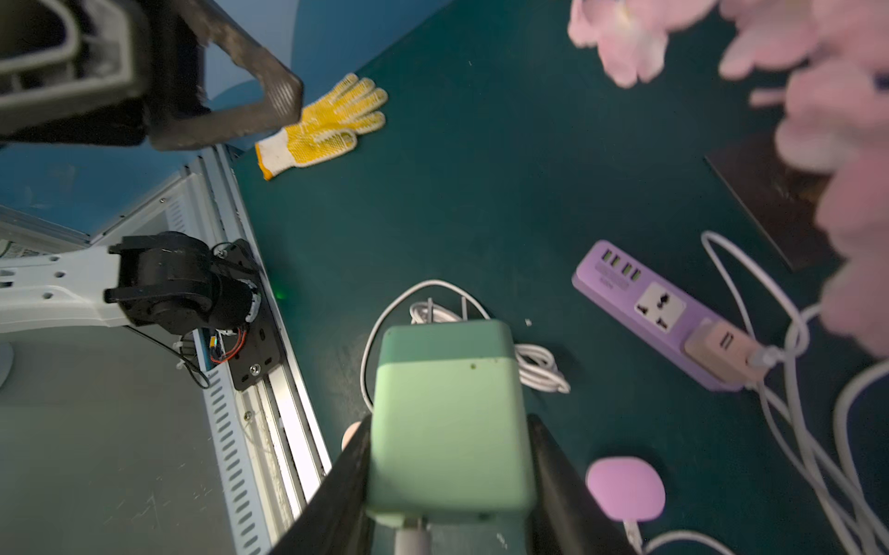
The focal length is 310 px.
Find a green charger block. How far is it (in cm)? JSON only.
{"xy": [453, 414], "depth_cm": 8.0}
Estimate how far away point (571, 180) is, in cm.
40.1
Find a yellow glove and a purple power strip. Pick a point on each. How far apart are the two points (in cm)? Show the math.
Yellow glove: at (327, 126), depth ~ 52.0 cm
Purple power strip: at (665, 308), depth ~ 30.0 cm
Offset across the image ~ 47.9 cm
Depth offset = 52.0 - 30.0 = 22.0 cm
Total distance = sqrt(offset across the image**2 + depth offset**2) = sqrt(47.9**2 + 22.0**2) = 52.7 cm
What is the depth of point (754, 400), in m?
0.286
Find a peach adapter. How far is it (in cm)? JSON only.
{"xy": [722, 348], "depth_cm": 25.7}
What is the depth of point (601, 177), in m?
0.393
